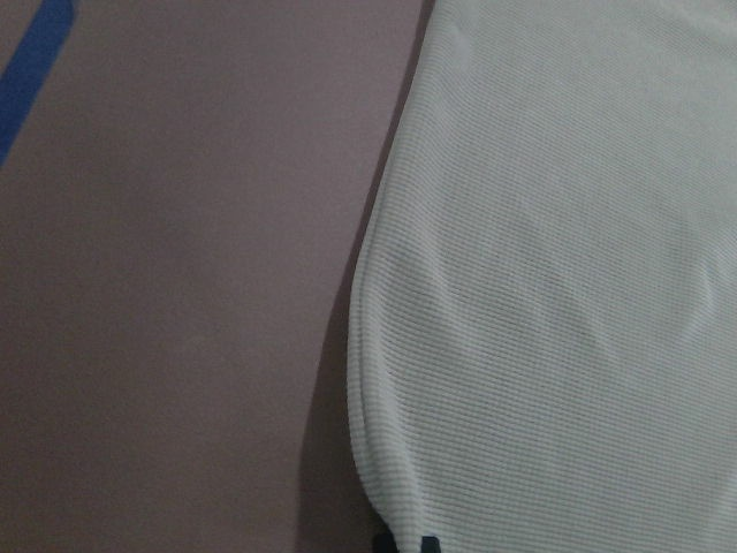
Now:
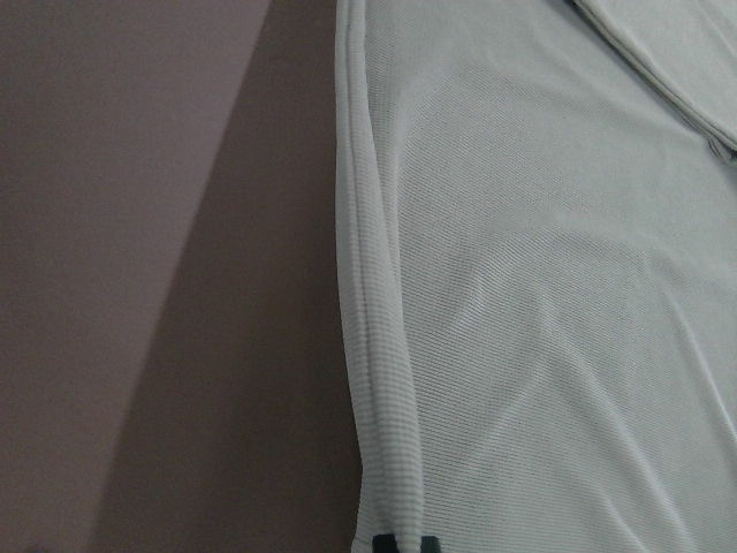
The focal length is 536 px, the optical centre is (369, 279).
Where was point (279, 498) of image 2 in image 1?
out of view
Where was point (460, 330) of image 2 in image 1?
[691, 336]
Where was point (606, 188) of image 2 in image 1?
out of view
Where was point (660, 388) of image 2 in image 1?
out of view
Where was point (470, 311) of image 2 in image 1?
[699, 313]
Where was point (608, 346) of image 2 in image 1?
out of view
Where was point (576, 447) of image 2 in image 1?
out of view
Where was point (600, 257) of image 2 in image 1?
out of view
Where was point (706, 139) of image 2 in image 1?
out of view
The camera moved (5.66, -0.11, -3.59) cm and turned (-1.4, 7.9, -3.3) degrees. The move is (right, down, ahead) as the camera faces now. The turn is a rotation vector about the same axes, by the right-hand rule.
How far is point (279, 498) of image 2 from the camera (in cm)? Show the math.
In image 1: out of view, so can't triangulate
Depth by eye ≈ 22.1 cm
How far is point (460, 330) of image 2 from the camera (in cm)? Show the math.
In image 1: (691, 336)
Lens distortion: small
Without the rotation = (691, 336) rotated by (1.4, -7.9, 3.3) degrees = (594, 334)
Shift in x = 594 − 460 = 134 px
Pixels from centre = 594 − 369 = 225 px
Depth = (focal length × move right − pixels from centre × move ahead) / shift = (536 × 5.66 − 225 × (-3.59)) / 134 = (3033.76 − (-807.75)) / 134 = 3841.51 / 134 = 28.7 cm
